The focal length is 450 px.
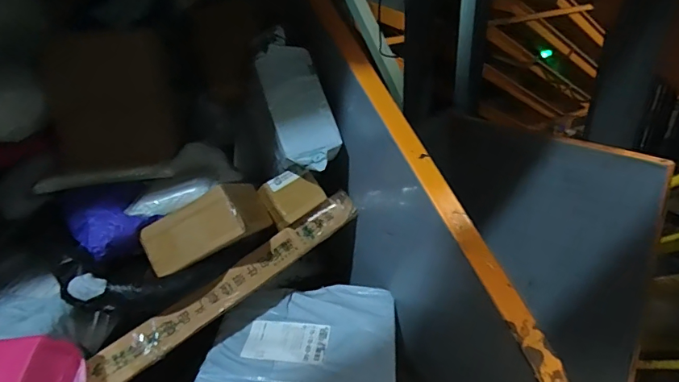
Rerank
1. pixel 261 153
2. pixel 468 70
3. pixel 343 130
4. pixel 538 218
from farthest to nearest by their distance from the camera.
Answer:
1. pixel 468 70
2. pixel 538 218
3. pixel 261 153
4. pixel 343 130

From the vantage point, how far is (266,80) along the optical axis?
0.724 metres

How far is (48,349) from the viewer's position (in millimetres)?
507

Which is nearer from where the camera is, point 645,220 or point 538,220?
point 645,220

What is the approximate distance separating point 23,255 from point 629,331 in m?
1.409

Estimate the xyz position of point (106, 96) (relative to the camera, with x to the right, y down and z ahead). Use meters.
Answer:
(-0.414, -0.168, 0.805)

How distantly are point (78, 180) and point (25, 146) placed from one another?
9.9 centimetres

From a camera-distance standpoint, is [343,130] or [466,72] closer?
[343,130]

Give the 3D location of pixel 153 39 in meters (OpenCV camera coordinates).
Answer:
(-0.338, -0.275, 0.827)

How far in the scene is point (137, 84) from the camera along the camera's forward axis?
846 mm

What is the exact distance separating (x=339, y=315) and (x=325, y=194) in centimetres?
20.4

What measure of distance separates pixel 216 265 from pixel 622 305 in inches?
43.28

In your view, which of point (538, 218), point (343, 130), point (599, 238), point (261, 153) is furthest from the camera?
point (538, 218)

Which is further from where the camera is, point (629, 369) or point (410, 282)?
point (629, 369)

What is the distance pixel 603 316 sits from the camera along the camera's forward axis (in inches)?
49.46

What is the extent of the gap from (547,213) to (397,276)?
740 mm

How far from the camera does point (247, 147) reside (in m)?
0.881

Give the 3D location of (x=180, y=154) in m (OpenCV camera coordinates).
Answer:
(-0.294, -0.068, 0.839)

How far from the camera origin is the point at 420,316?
0.743 metres

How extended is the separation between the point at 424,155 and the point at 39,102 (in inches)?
23.85

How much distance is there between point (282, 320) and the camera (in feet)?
2.426

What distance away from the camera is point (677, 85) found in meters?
1.761

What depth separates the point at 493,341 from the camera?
2.178ft
